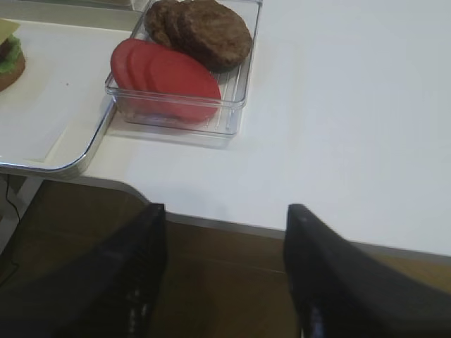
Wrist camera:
Would the jaws have to travel up or down in the wrist-cam image to be aimed directly at the red slice seen at (118,63)? Tell me briefly. Answer: The gripper should go up.
Robot self-check: advance 110 mm in gripper direction; still short of the red slice seen at (118,63)? (Y/N) Answer: Y.
how far sideways is the red slice seen at (118,63) from the tool tip
Measure in mm. Tell me briefly. Answer: 104 mm left or so.
